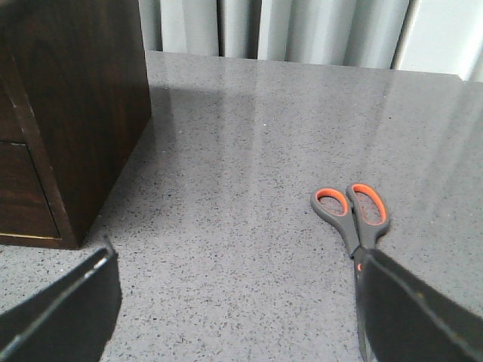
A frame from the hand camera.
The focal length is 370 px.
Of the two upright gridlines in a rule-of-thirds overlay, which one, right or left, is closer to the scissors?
right

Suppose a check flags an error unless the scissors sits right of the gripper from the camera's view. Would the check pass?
yes

